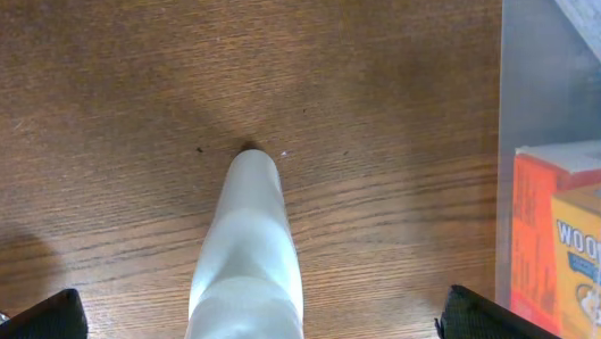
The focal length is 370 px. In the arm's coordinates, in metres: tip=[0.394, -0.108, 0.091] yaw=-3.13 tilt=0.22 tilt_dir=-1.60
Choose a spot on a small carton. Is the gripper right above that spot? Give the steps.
Small carton: at (592, 263)
Where the gripper would land: (262, 307)
Offset right in the image ≈ 0.124 m
Offset up in the image ≈ -0.008 m (measured in the arm's xy plane; from this camera angle, the point appears above the landing spot)
Image right, in the arm's axes = (cos(yaw), sin(yaw)) = (cos(-3.13), sin(-3.13)) = (-1.000, -0.012)
Image up, in the arm's axes = (-sin(yaw), cos(yaw)) = (0.012, -1.000)
Move = offset right × image right + offset up × image up = 0.124 × (-1.000, -0.012) + (-0.008) × (0.012, -1.000) = (-0.124, 0.007) m
Target = tip + move = (0.394, -0.108) + (-0.124, 0.007) = (0.270, -0.101) m
Distance to move = √((-0.124)² + 0.007²) = 0.124 m
Lined up (within 0.02 m)? 0.124 ≥ 0.02, so no
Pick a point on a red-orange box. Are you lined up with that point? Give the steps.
Red-orange box: at (554, 168)
Where the gripper would land: (262, 307)
Offset right in the image ≈ 0.127 m
Offset up in the image ≈ 0.022 m
Image right, in the arm's axes = (cos(yaw), sin(yaw)) = (cos(-3.13), sin(-3.13)) = (-1.000, -0.012)
Image up, in the arm's axes = (-sin(yaw), cos(yaw)) = (0.012, -1.000)
Move = offset right × image right + offset up × image up = 0.127 × (-1.000, -0.012) + 0.022 × (0.012, -1.000) = (-0.127, -0.024) m
Target = tip + move = (0.394, -0.108) + (-0.127, -0.024) = (0.267, -0.132) m
Distance to move = √((-0.127)² + (-0.024)²) = 0.129 m
Lined up (within 0.02 m)? 0.129 ≥ 0.02, so no
